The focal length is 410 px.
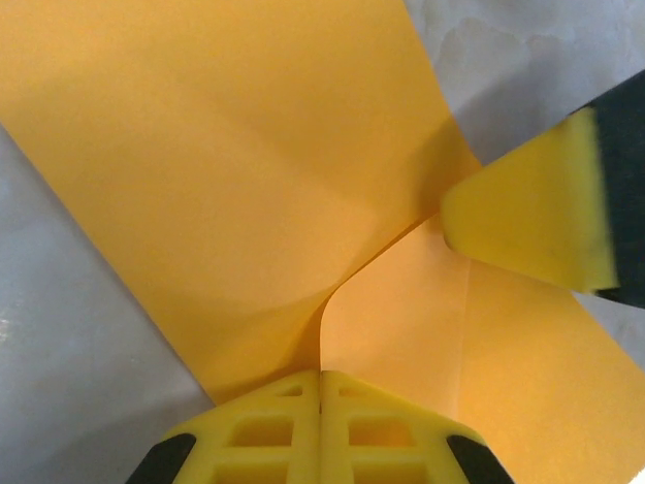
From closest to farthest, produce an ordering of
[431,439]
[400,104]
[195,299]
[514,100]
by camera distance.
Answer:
[431,439] < [195,299] < [400,104] < [514,100]

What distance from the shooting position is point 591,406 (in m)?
0.15

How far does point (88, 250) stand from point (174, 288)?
17mm

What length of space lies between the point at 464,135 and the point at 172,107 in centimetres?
8.3

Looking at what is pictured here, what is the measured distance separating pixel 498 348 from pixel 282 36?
0.351ft

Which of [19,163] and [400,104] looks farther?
[400,104]

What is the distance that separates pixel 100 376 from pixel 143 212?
0.03 meters

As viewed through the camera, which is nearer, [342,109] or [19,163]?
[19,163]

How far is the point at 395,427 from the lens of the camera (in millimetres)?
71

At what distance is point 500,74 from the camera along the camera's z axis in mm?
131

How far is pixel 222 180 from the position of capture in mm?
87

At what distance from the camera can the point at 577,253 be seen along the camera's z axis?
0.07m

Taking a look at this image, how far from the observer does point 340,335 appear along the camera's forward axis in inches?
3.85

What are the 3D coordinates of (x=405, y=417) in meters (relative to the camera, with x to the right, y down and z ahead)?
(0.014, 0.030, 0.070)

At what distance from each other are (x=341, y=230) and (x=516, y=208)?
1.55 inches

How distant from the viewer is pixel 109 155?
77 mm

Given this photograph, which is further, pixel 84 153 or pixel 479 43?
pixel 479 43

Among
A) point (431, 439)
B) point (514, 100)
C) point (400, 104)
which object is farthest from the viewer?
point (514, 100)

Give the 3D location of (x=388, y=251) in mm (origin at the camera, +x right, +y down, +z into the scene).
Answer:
(17, 2, 106)

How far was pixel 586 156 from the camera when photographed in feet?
0.23

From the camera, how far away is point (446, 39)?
0.393ft

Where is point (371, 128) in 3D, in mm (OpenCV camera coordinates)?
(13, -29, 106)

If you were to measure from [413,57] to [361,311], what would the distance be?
0.07m
